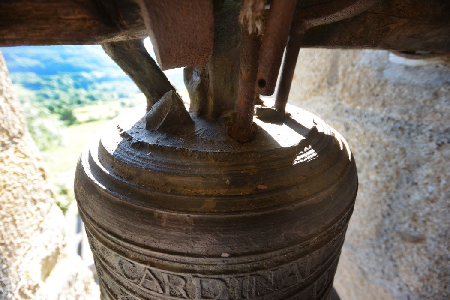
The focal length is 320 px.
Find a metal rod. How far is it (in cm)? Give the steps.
Position in the image: (246, 88)
Edges: (242, 142), (252, 33)
Size in pixels = √((252 − 242)² + (142 − 33)²) = 109 px
Physical size ≈ 15.0 cm
Depth = focal length × physical size / size in pixels = 320 × 15.0 / 109 = 44.0 cm
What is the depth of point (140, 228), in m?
0.427
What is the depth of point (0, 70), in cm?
64.9
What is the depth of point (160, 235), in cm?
42.2
